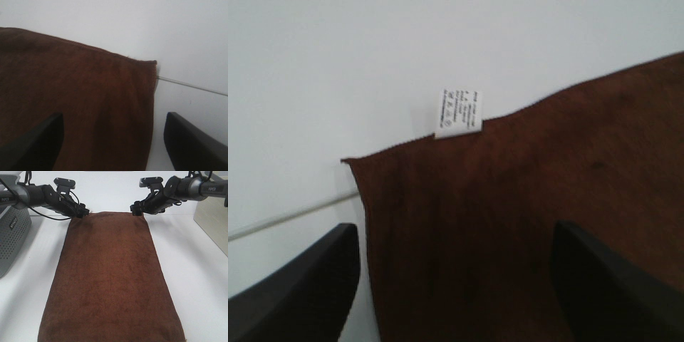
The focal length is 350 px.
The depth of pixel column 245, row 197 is 8.6 inches.
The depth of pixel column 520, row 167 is 8.8 inches.
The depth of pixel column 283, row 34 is 11.2 inches.
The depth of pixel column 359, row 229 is 8.1 inches.
